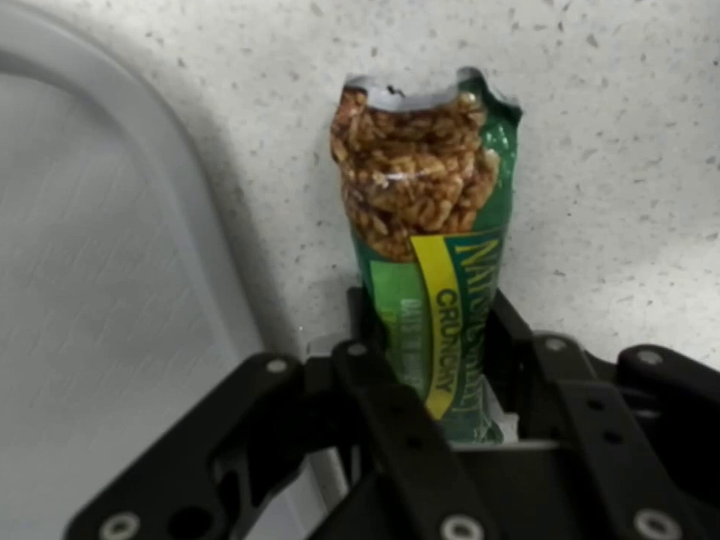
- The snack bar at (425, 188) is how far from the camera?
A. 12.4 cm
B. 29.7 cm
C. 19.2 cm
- A
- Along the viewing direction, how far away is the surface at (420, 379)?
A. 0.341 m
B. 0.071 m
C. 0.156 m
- C
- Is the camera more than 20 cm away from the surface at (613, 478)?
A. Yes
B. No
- B
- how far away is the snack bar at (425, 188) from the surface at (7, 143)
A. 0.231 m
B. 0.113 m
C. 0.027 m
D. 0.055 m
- B
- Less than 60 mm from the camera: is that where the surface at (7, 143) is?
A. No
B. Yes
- A
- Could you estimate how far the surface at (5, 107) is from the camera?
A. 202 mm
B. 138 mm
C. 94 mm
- B
